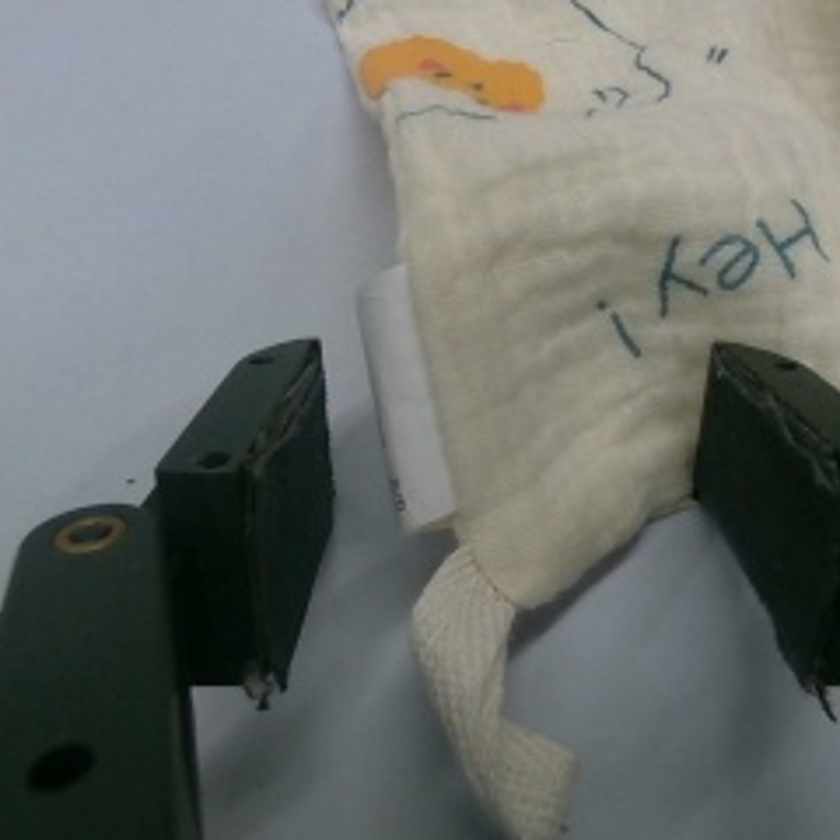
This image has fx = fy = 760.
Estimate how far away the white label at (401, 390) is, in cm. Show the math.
Real span ≈ 2.8 cm
Opposite edges: (378, 275), (430, 526)
Apparent span = sqrt((430 - 378)^2 + (526 - 275)^2) = 256 px
Depth = focal length * real span / apparent span = 760 * 2.8 / 256 = 8.3 cm
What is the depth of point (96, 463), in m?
0.11
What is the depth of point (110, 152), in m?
0.14
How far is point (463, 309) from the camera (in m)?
0.08
